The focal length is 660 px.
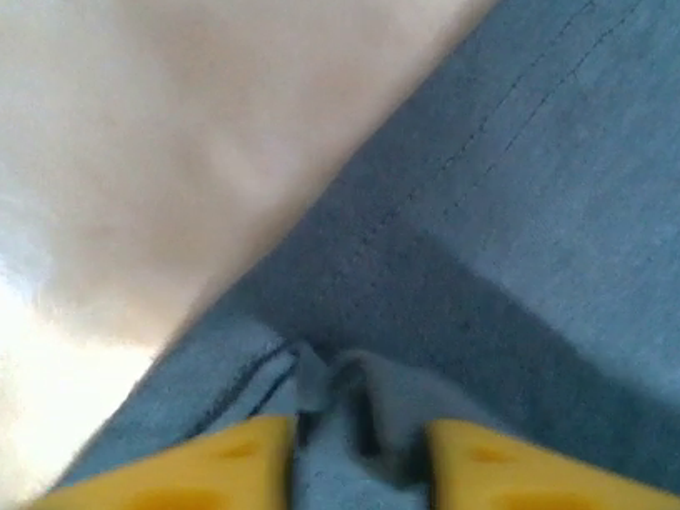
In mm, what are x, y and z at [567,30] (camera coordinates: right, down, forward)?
(39, -39, 109)

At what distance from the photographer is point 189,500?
0.074 metres

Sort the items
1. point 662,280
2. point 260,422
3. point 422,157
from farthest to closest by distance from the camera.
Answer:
point 662,280 > point 422,157 > point 260,422

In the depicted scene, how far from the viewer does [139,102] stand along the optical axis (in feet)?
0.324

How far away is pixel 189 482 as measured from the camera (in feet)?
0.242

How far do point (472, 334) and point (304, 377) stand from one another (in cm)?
3.5

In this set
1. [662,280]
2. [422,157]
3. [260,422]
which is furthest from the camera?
[662,280]

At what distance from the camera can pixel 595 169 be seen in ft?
0.394

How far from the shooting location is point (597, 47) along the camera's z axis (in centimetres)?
11.2

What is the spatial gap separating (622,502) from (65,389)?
0.087m

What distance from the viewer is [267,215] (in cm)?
10.9

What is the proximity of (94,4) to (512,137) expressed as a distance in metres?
0.071

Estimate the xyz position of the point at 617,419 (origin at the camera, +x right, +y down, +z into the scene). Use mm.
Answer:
(60, 35, 141)

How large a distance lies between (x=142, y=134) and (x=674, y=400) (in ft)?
0.405

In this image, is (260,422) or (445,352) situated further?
(445,352)

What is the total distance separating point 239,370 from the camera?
11.6cm

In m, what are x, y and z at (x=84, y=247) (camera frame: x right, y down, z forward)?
(-0.040, -0.001, 0.104)

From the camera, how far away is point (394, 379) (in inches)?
4.50

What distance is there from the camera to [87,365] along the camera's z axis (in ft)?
0.366

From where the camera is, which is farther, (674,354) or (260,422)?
(674,354)

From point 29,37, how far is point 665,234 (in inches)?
4.66

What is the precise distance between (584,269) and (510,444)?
0.055m
